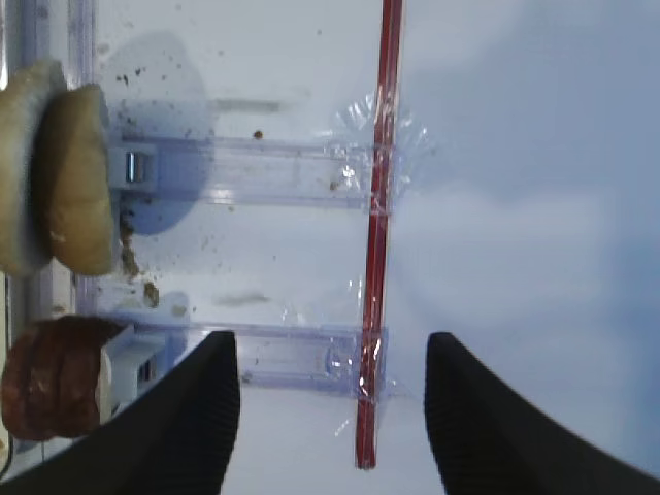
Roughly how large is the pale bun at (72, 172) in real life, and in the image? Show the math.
Actual size ≈ 7.5 cm
Edges: (68, 92), (79, 273)
Apparent size = sqrt((79 - 68)^2 + (273 - 92)^2) = 181 px
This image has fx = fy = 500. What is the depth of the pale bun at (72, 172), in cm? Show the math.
Distance from the camera = focal length * actual size / apparent size = 500 * 7.5 / 181 = 20.7 cm
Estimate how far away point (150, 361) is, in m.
0.27
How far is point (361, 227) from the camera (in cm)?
28.0
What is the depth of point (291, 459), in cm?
29.9
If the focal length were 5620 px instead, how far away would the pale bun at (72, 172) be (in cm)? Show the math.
Distance from the camera = focal length * actual size / apparent size = 5620 * 7.5 / 181 = 232.9 cm
